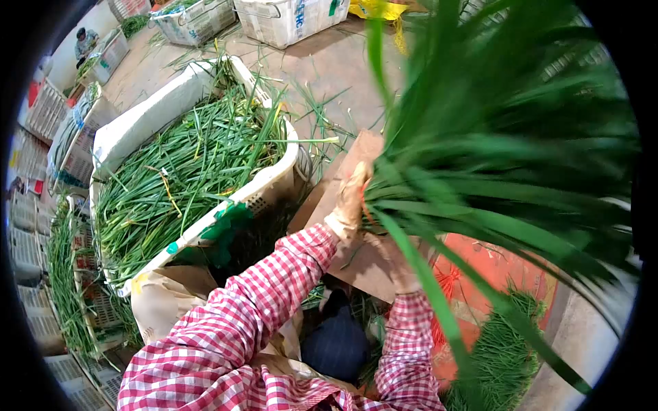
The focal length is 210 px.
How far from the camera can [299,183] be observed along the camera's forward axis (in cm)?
73.9

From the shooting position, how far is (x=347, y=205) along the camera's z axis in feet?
1.076

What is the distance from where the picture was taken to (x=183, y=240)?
1.170 feet

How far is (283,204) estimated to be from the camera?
69.2cm

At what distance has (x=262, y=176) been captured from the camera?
1.295ft

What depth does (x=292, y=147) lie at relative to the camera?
1.337ft

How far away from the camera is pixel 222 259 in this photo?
1.865 feet
